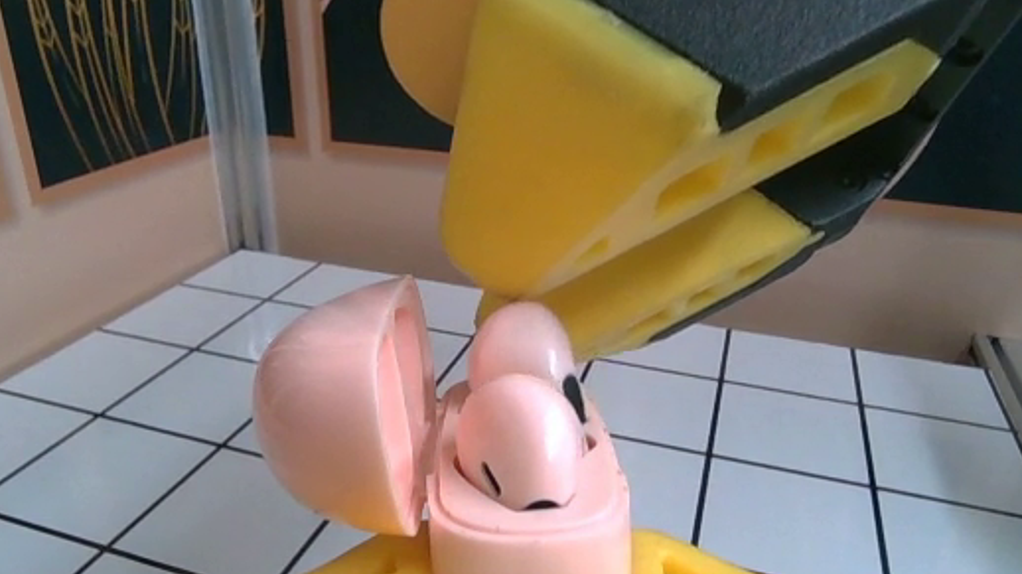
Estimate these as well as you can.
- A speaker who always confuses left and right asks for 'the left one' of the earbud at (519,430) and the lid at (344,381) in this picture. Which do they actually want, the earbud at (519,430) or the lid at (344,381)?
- The earbud
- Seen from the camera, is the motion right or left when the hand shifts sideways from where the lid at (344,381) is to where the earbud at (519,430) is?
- Right
